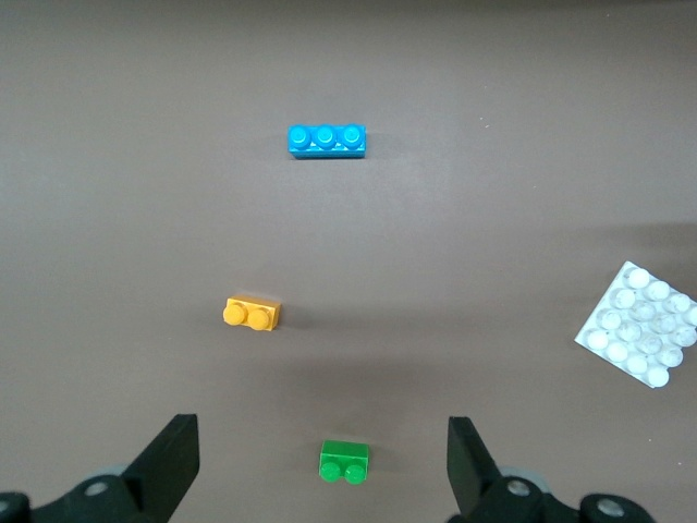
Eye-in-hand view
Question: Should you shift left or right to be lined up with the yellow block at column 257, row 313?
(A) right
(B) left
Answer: (B)

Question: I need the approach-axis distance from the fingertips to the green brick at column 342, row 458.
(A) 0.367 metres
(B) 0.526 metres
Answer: (A)

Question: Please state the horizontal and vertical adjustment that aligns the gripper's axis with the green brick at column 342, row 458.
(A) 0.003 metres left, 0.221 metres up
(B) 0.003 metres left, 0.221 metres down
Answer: (B)

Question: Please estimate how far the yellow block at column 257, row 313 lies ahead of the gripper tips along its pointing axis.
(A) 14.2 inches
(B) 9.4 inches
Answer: (A)

